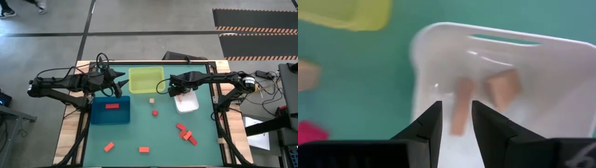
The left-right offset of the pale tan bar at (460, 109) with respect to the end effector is 0.6 cm right.
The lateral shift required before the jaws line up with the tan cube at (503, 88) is 4.8 cm right.
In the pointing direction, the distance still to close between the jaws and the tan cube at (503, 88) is 4.9 cm.
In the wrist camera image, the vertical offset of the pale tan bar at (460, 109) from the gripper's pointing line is 3.1 cm down.
